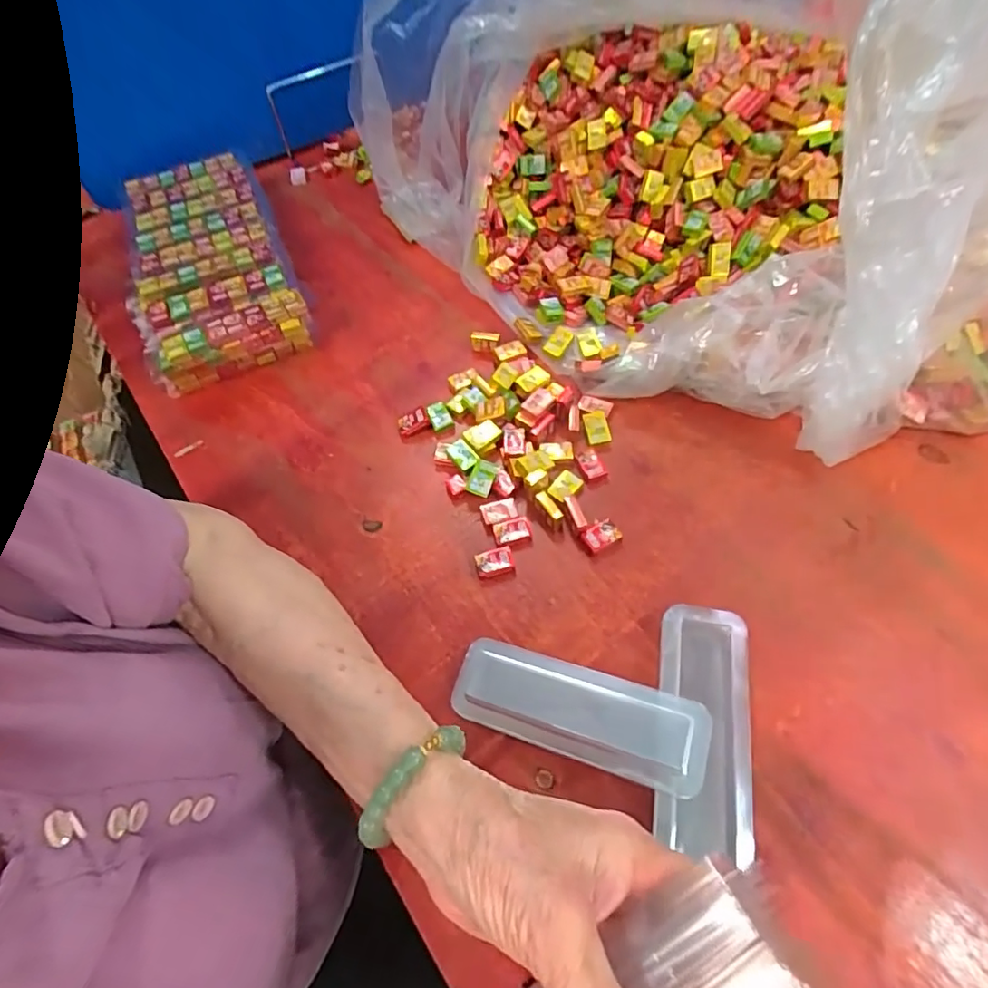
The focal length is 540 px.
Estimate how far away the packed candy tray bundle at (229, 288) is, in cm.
53.6
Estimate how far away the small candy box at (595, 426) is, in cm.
41.9
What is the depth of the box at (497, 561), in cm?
37.0
